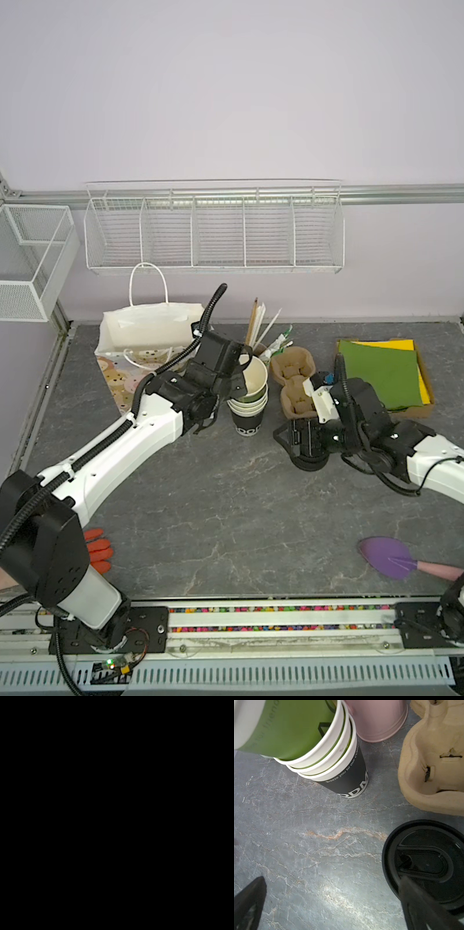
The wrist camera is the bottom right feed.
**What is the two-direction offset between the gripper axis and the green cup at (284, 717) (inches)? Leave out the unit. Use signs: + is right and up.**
(-1.2, 3.6)

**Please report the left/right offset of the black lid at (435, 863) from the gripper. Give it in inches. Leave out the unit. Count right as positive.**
4.0

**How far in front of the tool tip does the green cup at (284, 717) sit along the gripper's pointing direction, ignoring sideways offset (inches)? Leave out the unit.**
1.9

